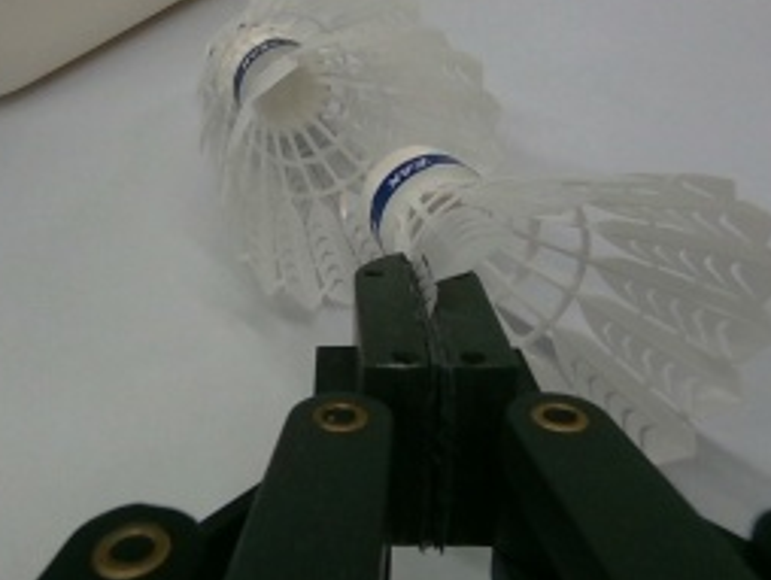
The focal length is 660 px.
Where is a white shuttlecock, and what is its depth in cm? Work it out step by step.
Pixel: (626, 262)
Opposite edges: (435, 149), (746, 356)
Span in pixels = √((746 - 435)² + (356 - 149)²) = 374 px
True span ≈ 6.6 cm
Distance = focal length · true span / span in pixels = 660 · 6.6 / 374 = 11.6 cm
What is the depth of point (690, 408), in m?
0.106
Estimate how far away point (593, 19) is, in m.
0.217
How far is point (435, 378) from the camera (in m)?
0.078
